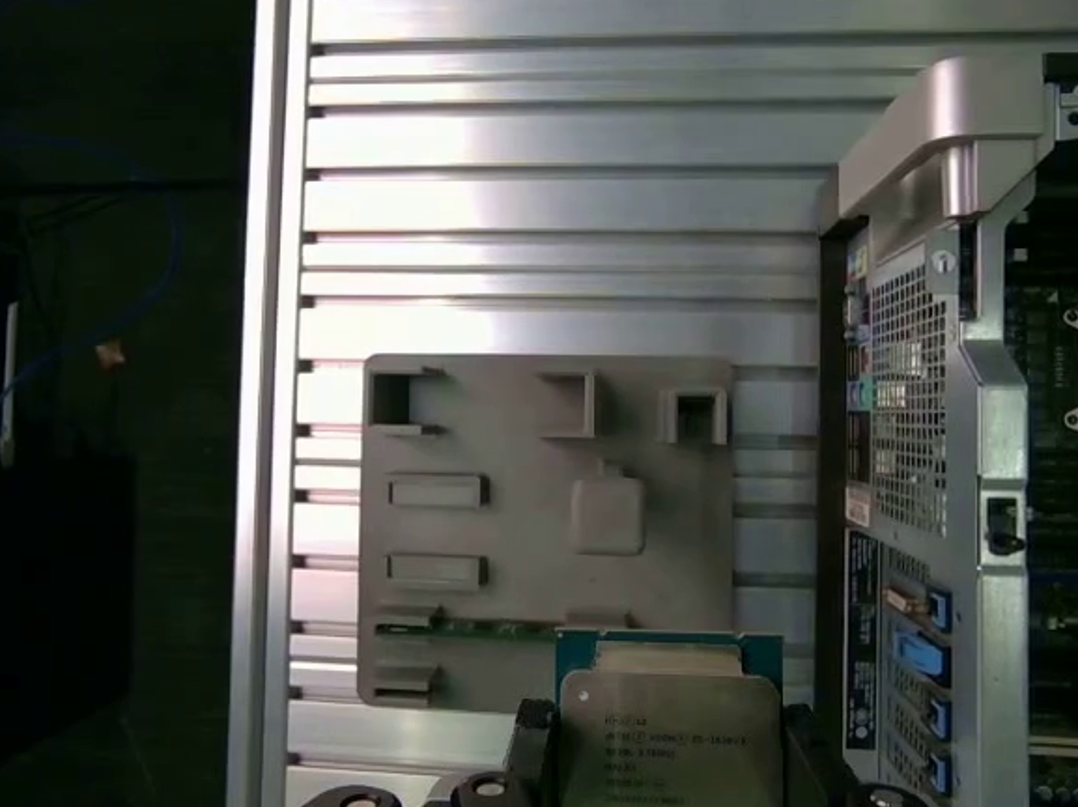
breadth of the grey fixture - 8.6 inches
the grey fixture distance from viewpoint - 16.9 inches
